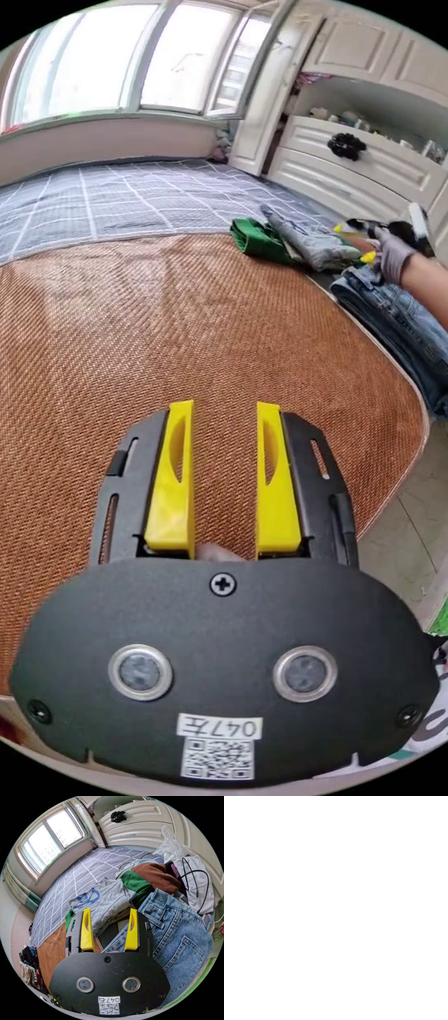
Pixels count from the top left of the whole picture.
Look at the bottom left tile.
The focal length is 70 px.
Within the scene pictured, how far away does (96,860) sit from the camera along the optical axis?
0.795 metres

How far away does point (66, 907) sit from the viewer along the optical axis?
0.497 metres

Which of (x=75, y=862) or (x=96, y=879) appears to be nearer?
(x=96, y=879)

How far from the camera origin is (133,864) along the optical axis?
458 mm

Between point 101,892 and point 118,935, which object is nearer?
point 118,935

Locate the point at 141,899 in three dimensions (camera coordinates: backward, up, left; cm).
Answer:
(-26.7, 4.3, -12.7)

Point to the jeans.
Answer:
[182,940]

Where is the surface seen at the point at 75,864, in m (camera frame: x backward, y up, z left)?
(-1.224, 1.103, 0.916)

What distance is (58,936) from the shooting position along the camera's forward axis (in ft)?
1.240

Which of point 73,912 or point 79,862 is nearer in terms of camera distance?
point 73,912

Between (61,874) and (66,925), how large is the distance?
1.785 meters

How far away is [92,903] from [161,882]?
332 mm

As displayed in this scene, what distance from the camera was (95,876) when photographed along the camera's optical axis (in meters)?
0.561

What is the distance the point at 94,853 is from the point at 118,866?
1134 mm

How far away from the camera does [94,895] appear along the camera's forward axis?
1.153ft

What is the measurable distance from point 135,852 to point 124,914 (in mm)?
746

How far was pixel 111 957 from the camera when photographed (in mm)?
46

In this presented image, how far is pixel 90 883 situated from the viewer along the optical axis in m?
0.532
